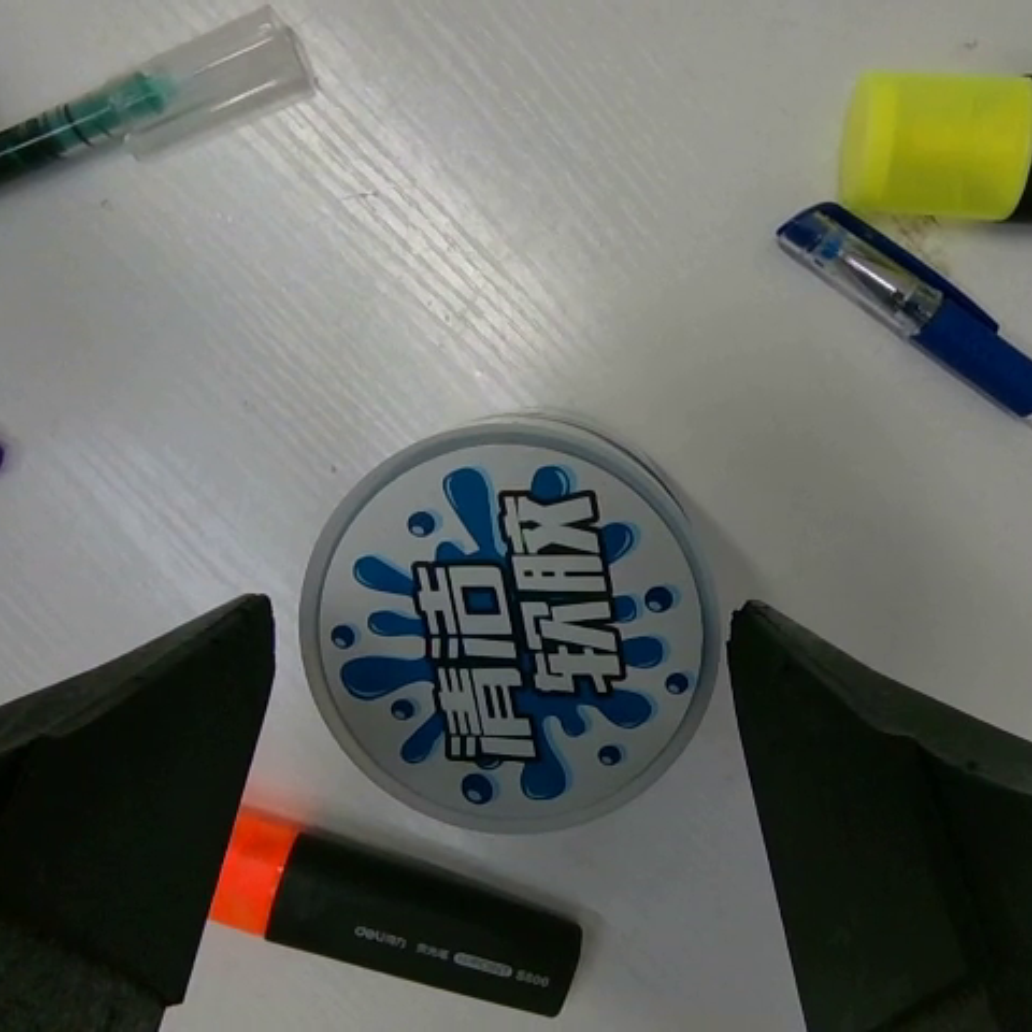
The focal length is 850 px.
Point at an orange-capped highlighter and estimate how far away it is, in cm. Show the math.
Position in the image: (319, 893)
Endpoints: (382, 969), (416, 863)
Size in the image = sqrt((416 - 382)^2 + (969 - 863)^2) = 111 px
Physical size ≈ 2.5 cm
Depth = focal length * physical size / size in the image = 850 * 2.5 / 111 = 19.1 cm
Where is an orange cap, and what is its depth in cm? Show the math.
Position in the image: (261, 843)
Endpoints: (233, 925), (272, 816)
Size in the image = sqrt((272 - 233)^2 + (925 - 816)^2) = 116 px
Physical size ≈ 2.6 cm
Depth = focal length * physical size / size in the image = 850 * 2.6 / 116 = 19.1 cm
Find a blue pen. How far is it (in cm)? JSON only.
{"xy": [848, 252], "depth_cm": 17.2}
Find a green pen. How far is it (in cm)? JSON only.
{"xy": [246, 65], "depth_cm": 18.3}
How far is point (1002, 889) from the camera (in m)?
0.063
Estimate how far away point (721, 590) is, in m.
0.192
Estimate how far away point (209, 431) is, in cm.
19.6
